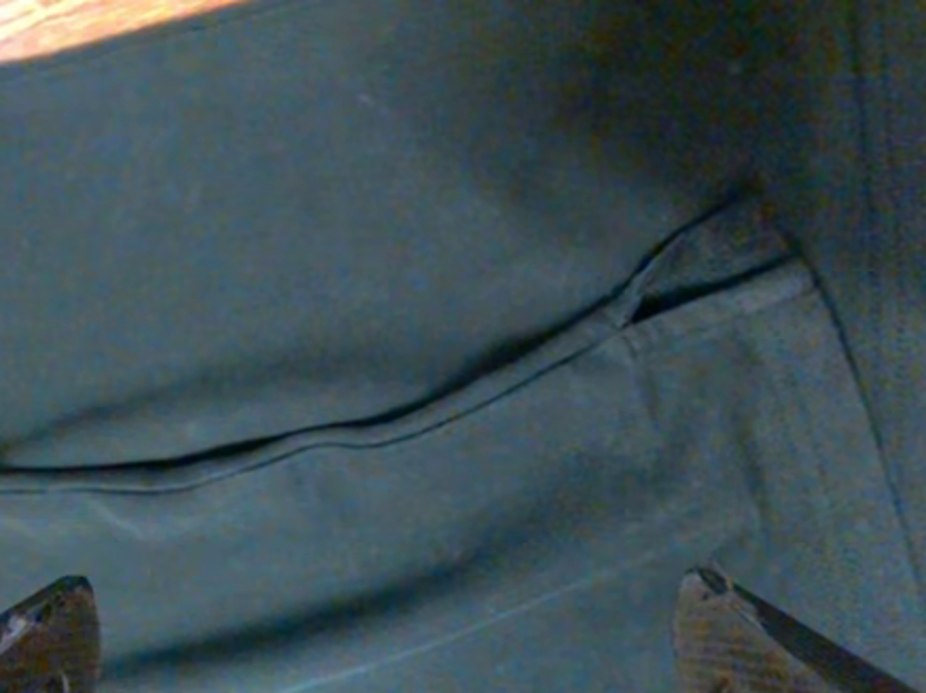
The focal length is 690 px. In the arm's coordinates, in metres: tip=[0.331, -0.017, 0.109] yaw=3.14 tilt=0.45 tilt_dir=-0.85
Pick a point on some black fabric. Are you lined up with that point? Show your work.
Black fabric: pixel (155, 253)
Spot straight below the gripper: (504, 458)
Offset right in the image: about -0.120 m
Offset up in the image: about 0.065 m
Image right, in the arm's axes = (cos(yaw), sin(yaw)) = (cos(3.14), sin(3.14)) = (-1.000, 0.002)
Image up, in the arm's axes = (-sin(yaw), cos(yaw)) = (-0.002, -1.000)
Move = offset right * image right + offset up * image up = -0.120 * (-1.000, 0.002) + 0.065 * (-0.002, -1.000) = (0.120, -0.065) m
Target = tip + move = (0.331, -0.017) + (0.120, -0.065) = (0.451, -0.082) m
Distance to move = sqrt(0.120^2 + (-0.065)^2) = 0.136 m
Lined up (within 0.02 m)? 0.136 >= 0.02, so no
